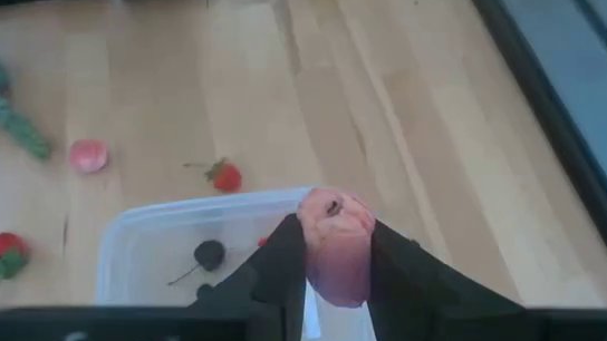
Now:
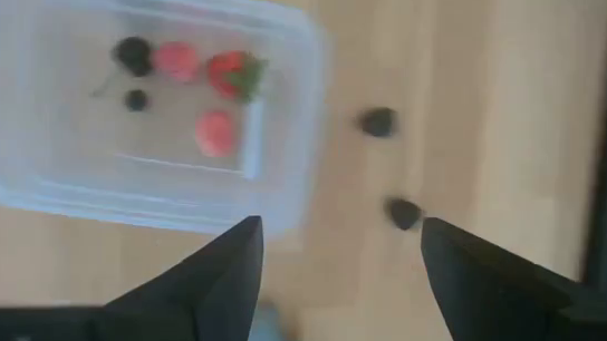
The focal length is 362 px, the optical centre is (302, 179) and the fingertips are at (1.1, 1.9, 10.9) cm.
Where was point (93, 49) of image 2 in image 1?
[174, 258]
